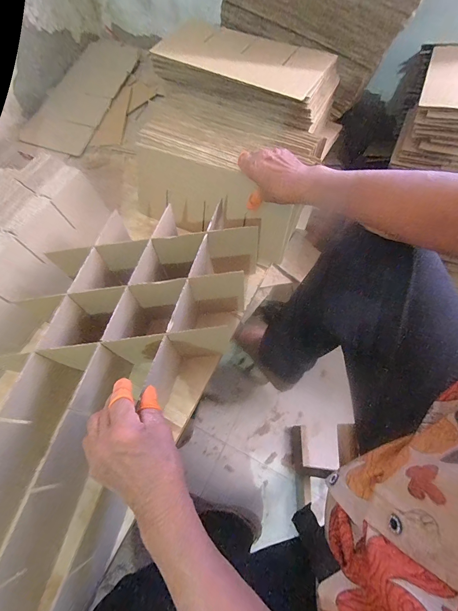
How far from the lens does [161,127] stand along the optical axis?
1.819 feet

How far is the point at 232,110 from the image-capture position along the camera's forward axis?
1.823 ft

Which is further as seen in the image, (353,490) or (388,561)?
(353,490)

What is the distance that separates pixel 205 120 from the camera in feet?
1.823

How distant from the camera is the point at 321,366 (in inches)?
32.13

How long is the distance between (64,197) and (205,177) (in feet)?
0.786

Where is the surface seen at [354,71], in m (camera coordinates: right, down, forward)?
(0.237, -0.441, 0.565)

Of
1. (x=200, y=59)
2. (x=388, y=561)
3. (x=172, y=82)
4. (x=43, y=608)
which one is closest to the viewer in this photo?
(x=388, y=561)

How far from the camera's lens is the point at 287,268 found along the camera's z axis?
665 mm

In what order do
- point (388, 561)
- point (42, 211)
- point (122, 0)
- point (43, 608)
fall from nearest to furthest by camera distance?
1. point (388, 561)
2. point (43, 608)
3. point (42, 211)
4. point (122, 0)

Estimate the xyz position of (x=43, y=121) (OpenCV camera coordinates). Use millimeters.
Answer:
(-454, -449, 733)

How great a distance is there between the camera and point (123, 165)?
0.687 meters

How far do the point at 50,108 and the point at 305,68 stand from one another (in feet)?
2.068

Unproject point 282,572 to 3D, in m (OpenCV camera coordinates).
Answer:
(0.066, 0.325, 0.365)

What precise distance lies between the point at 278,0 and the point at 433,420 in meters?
0.703

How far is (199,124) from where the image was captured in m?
0.553

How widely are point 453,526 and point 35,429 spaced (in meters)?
0.467

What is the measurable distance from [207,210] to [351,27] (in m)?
0.403

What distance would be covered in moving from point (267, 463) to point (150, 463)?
1.785 ft

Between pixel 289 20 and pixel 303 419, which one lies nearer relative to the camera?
pixel 289 20

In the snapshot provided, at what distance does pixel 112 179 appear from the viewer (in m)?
0.670

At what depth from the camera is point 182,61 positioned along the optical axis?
0.533 metres
